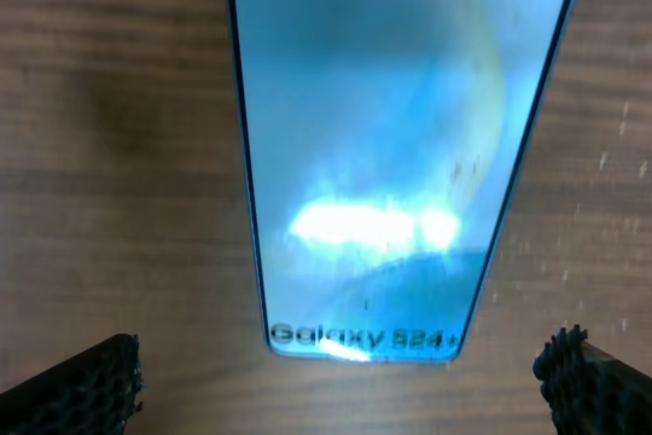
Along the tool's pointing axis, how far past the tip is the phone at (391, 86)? 2.8 cm
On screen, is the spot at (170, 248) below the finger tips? no
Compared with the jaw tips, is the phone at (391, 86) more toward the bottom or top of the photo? top
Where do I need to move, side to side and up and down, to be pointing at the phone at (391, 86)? 1.6 cm to the right / 5.9 cm up
